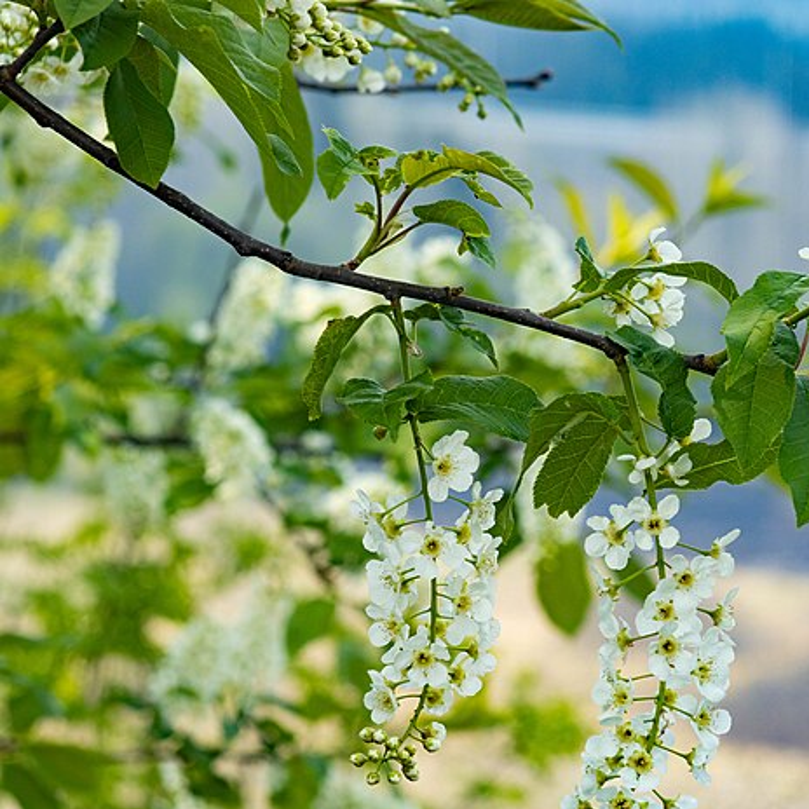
[INFO] object width the out-of-focus white blossom at (231, 447) (cm): 3
[INFO] measured depth of the out-of-focus white blossom at (231, 447) (cm): 120
